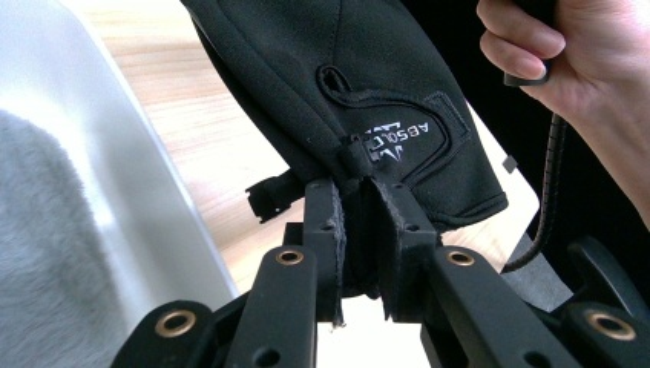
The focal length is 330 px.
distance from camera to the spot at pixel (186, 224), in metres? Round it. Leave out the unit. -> 0.15
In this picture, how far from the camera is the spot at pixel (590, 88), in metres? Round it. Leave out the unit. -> 0.19
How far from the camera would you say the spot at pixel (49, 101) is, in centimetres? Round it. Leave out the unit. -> 20
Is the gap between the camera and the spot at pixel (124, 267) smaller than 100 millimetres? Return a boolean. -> false
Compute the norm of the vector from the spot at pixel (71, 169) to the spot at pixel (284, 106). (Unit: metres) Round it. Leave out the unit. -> 0.18
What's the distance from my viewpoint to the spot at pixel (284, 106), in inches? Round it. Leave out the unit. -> 4
